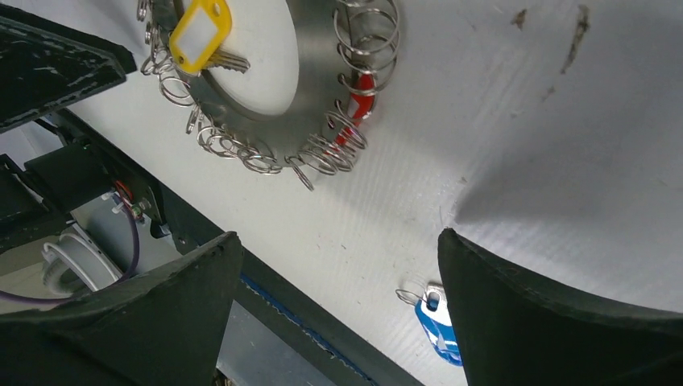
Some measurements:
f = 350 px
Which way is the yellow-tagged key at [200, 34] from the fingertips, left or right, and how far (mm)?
Left: 73 mm.

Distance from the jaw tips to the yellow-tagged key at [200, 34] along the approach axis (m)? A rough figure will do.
0.10 m.

